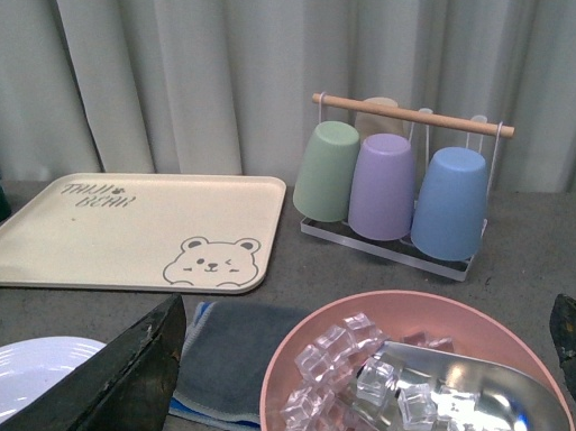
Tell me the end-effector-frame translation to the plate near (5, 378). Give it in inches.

11 in to the left, 10 in down, 7 in forward

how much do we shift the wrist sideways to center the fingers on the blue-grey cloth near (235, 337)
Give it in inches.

4 in to the left

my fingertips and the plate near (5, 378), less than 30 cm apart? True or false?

false

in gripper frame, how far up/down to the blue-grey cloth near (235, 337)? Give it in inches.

11 in down

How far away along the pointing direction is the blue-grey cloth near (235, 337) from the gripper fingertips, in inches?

about 10 in

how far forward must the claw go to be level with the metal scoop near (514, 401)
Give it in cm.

about 11 cm

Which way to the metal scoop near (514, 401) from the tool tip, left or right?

right

